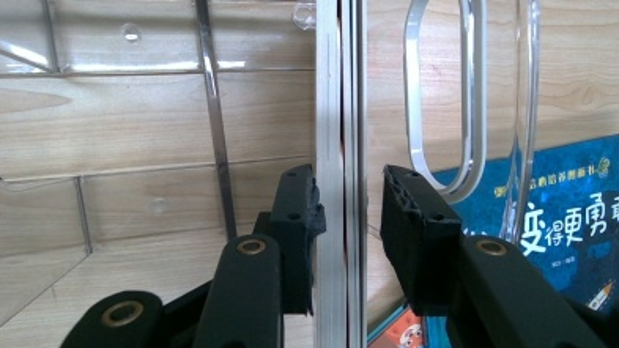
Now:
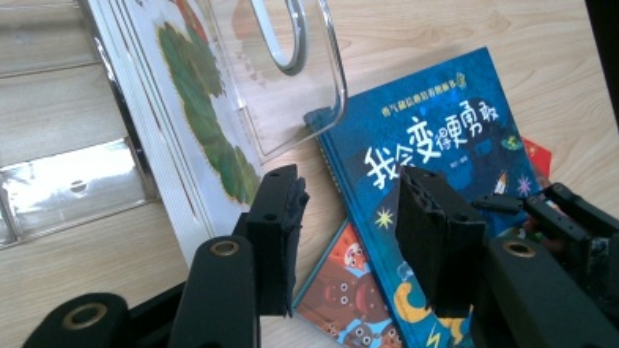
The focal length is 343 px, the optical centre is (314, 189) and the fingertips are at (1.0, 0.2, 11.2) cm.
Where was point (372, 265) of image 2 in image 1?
out of view
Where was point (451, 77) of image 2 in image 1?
[592, 162]
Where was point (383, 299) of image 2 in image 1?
out of view
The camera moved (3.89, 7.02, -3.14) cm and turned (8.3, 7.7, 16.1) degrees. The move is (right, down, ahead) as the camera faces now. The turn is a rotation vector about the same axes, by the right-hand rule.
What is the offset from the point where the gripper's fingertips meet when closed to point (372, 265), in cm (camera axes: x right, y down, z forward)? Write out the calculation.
Same point in image 1: out of view, so can't triangulate
Estimated depth ≈ 27.2 cm
Right of the camera = (x − centre x) × depth ÷ focal length = (372 − 314) × 27.2 ÷ 343 = 4.6 cm
Down from the camera = (y − centre y) × depth ÷ focal length = (265 − 189) × 27.2 ÷ 343 = 6.0 cm
Offset = (right, down, depth) − fingertips = (4.6, 6.0, 27.2) − (1.0, 0.2, 11.2) = (3.6, 5.8, 16.0) cm
Is that point where the fingertips would close? no
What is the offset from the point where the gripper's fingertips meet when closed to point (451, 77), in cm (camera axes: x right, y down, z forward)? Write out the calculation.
Same point in image 1: (592, 162)
Lens distortion: small
Corrected for the turn = (592, 162) rotated by (-8.3, -7.7, -16.1) degrees = (510, 149)
Shift in y = 149 − 77 = 72 px
Pixels from centre = 149 − 189 = -40 px
Depth = (focal length × move down − pixels from centre × move ahead) ÷ shift = (343 × 7.02 − (-40) × (-3.14)) ÷ 72 = (2407.86 − 125.6) ÷ 72 = 2282.26 ÷ 72 = 31.7 cm
Right of the camera = (x − centre x) × depth ÷ focal length = (451 − 314) × 31.7 ÷ 343 = 12.7 cm
Down from the camera = (y − centre y) × depth ÷ focal length = (77 − 189) × 31.7 ÷ 343 = -10.4 cm
Offset = (right, down, depth) − fingertips = (12.7, -10.4, 31.7) − (1.0, 0.2, 11.2) = (11.7, -10.6, 20.5) cm
Is that point where the fingertips would close? no
